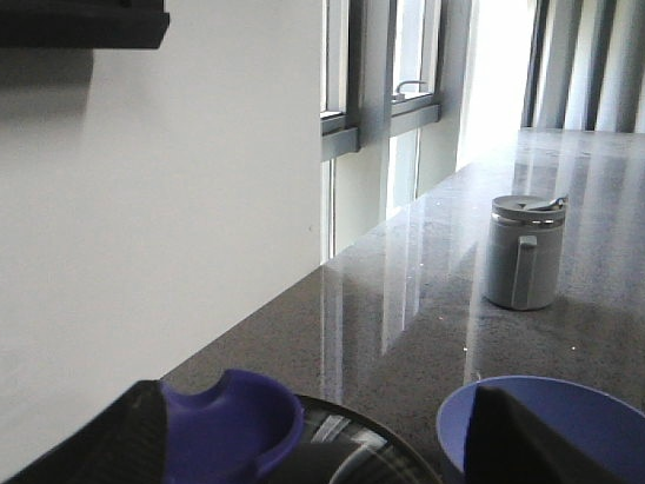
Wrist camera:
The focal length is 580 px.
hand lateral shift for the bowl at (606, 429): Right by 20.4 cm
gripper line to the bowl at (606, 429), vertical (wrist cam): Down by 18.3 cm
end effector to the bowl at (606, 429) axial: 24.2 cm
